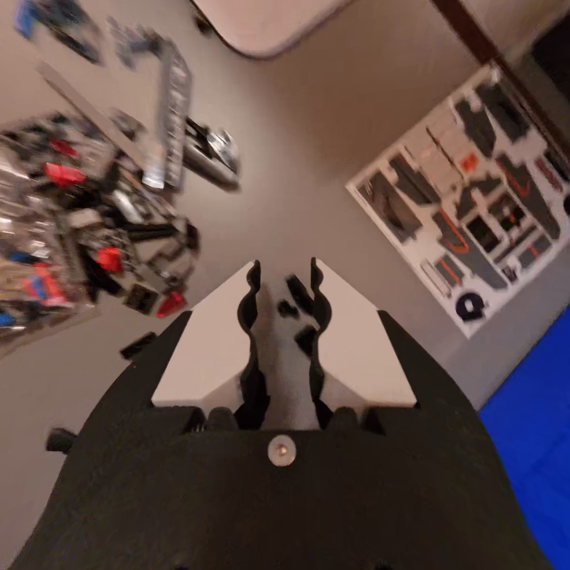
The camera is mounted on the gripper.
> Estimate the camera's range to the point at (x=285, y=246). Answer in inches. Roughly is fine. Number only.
7
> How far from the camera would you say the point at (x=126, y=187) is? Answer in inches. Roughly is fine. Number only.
6
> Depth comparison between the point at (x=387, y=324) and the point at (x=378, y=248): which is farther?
point at (x=378, y=248)
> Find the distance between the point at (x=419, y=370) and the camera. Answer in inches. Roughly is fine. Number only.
3
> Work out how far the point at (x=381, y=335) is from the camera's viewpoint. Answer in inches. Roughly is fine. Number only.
3
